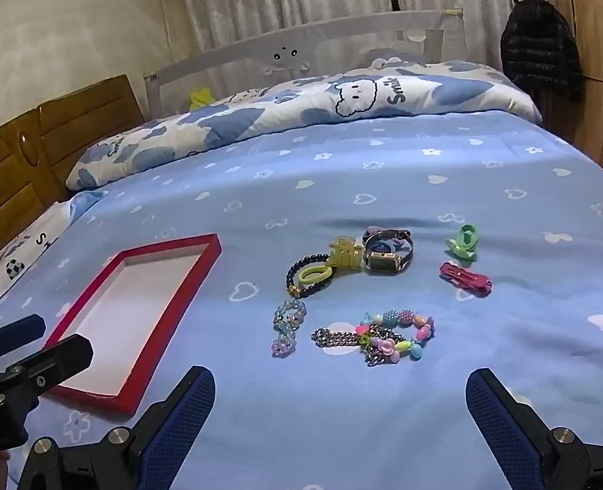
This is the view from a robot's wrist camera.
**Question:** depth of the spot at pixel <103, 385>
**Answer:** That's 26.6 centimetres.

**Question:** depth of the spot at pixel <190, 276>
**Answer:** That's 37.3 centimetres.

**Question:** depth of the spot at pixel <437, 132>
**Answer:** That's 75.2 centimetres.

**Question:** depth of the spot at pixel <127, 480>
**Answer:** That's 4.7 centimetres.

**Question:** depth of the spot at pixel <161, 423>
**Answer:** That's 7.2 centimetres.

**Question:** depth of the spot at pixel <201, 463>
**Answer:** That's 17.5 centimetres.

